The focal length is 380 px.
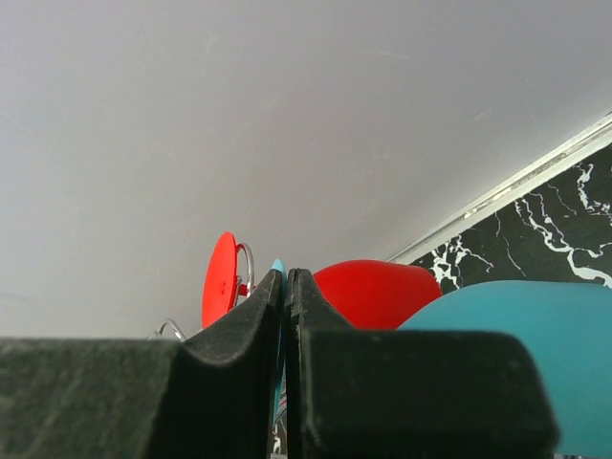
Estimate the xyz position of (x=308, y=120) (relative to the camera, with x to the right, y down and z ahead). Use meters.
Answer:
(0.002, -0.114, 0.381)

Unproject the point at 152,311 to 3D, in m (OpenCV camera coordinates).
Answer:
(-0.275, 0.140, 0.668)

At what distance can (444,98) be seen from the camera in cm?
37.5

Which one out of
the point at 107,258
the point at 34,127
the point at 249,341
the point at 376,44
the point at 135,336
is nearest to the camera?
the point at 249,341

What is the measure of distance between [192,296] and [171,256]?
0.406ft

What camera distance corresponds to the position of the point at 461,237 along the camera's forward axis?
0.498 m

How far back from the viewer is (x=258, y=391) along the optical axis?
0.246ft

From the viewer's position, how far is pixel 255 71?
33.1 centimetres

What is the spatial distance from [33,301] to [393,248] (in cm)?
57.6

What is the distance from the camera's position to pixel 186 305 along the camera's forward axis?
26.19 inches

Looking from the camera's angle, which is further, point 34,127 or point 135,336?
point 135,336

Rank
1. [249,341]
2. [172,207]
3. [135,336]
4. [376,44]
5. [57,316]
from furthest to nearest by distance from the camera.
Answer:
[135,336] > [57,316] > [172,207] > [376,44] > [249,341]

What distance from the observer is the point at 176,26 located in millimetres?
292

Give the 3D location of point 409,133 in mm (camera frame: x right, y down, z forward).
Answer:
(112, -108, 408)

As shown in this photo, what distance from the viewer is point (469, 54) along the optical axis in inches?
13.27

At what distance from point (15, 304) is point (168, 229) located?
324mm

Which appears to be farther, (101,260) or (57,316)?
(57,316)

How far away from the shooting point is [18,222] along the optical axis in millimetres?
450

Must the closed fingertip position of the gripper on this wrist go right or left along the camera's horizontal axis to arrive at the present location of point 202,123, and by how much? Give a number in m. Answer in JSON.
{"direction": "left", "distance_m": 0.095}

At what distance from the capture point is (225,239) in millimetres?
255

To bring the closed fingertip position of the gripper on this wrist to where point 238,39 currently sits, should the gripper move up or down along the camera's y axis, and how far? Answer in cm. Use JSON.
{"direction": "up", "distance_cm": 17.5}

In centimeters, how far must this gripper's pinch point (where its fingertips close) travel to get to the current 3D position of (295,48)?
24.2

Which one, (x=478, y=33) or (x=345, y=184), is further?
(x=345, y=184)

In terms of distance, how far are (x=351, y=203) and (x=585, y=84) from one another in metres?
0.276

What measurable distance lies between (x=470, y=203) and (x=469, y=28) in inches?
9.49

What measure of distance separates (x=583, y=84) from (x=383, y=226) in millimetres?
273

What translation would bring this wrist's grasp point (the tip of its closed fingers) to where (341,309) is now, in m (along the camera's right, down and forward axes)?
(0.032, 0.036, 0.111)
